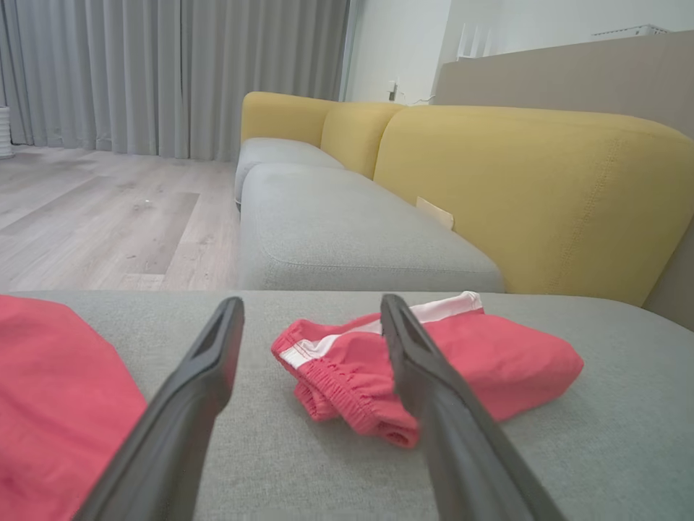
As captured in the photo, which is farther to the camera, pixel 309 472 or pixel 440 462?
pixel 309 472

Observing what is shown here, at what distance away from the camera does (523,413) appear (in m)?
0.310

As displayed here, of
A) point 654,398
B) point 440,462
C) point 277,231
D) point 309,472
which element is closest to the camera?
point 440,462

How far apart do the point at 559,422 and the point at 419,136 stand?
118.5cm

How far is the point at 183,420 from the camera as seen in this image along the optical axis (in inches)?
2.52

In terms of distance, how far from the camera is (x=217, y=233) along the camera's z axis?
1.635 meters

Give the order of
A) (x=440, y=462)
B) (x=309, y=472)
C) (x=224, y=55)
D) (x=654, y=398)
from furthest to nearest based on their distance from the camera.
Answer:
(x=224, y=55) > (x=654, y=398) > (x=309, y=472) > (x=440, y=462)

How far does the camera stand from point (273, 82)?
133.94 inches

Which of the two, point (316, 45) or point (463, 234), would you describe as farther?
point (316, 45)

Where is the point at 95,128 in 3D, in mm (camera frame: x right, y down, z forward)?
(-2345, -1246, 3085)

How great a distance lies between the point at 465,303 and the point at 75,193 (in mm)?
2268

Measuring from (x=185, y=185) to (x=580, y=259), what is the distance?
234.5 cm

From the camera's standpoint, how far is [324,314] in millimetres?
414

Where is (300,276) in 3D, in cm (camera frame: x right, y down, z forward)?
(-8.8, 2.9, 65.6)

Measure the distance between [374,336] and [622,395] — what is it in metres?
0.271

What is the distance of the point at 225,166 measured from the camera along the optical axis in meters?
3.286

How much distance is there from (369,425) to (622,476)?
20.7cm

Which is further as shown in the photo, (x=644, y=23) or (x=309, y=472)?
(x=644, y=23)

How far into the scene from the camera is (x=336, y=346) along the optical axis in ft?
0.881

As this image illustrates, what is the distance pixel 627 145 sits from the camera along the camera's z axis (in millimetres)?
690

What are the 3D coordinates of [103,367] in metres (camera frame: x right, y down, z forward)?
(-0.182, 0.080, 0.242)

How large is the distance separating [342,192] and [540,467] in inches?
36.93

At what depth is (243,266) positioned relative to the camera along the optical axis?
77.0 cm
